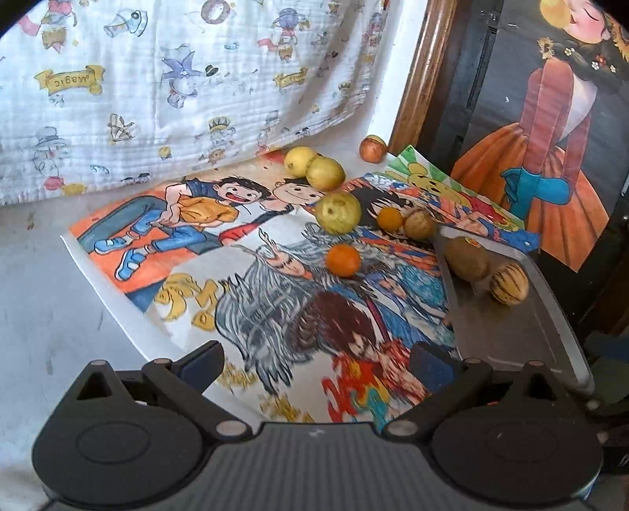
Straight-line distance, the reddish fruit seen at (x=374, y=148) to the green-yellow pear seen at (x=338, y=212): 411 mm.
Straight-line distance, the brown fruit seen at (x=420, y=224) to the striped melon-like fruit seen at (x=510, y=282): 138 mm.
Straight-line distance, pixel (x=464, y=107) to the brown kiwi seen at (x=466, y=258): 723 mm.
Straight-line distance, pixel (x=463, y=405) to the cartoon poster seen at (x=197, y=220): 303 mm.
